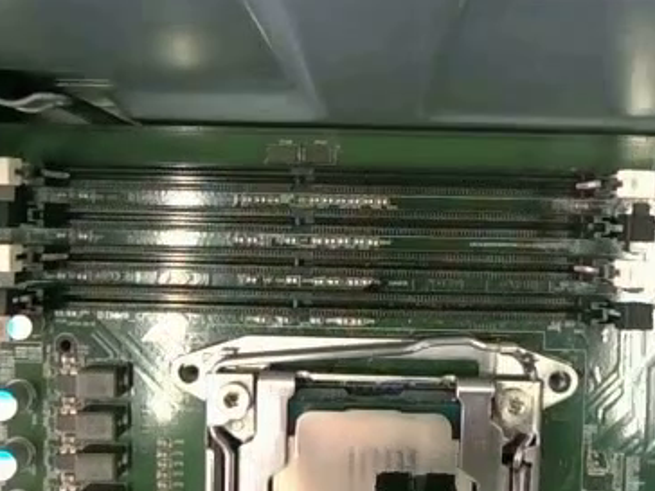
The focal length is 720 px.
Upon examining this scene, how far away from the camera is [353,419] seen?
175 millimetres

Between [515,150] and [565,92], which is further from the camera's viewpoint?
[515,150]

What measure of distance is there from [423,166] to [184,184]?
2.37 inches

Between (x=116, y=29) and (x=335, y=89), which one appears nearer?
(x=116, y=29)

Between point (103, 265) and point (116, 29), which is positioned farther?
point (103, 265)

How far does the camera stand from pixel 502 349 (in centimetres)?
17.6

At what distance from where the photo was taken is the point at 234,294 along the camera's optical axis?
0.182 meters

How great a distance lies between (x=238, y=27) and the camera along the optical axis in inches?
4.03

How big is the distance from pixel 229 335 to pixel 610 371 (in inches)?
3.83

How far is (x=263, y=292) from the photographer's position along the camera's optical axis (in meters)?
0.181

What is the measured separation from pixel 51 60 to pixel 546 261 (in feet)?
0.393

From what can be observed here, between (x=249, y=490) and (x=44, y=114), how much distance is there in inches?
4.17

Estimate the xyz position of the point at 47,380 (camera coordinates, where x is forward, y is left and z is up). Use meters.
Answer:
(0.187, 0.071, -0.034)

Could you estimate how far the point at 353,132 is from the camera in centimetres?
17.9

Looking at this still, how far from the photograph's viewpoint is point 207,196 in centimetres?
18.1

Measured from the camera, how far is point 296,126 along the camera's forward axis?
180mm

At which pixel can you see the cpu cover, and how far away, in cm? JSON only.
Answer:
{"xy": [265, 461], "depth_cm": 17.8}

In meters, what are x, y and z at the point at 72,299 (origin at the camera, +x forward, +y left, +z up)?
(0.184, 0.064, -0.014)
